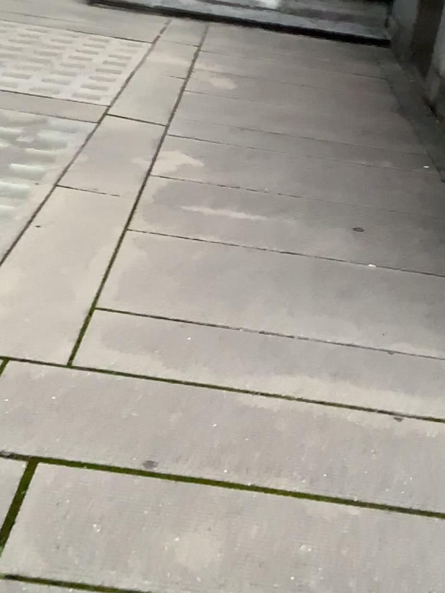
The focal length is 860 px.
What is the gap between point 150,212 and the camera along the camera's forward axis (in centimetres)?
392

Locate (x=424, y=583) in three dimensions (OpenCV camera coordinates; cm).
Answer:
(48, 68, 210)

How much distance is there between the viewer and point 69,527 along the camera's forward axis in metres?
2.11

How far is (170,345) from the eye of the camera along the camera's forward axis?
2.91 metres

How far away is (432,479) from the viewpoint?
8.04 ft

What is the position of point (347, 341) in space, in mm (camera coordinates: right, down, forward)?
(453, 163, 3109)

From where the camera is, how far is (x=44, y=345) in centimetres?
280

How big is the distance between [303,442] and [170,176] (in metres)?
2.19

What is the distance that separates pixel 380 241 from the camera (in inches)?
157

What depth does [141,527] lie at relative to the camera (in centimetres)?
214

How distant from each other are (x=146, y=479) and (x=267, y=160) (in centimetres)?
287

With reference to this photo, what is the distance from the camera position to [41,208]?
12.4ft

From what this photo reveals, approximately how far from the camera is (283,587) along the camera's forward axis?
79.9 inches

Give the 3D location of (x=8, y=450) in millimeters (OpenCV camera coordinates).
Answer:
(-565, 406, 2324)
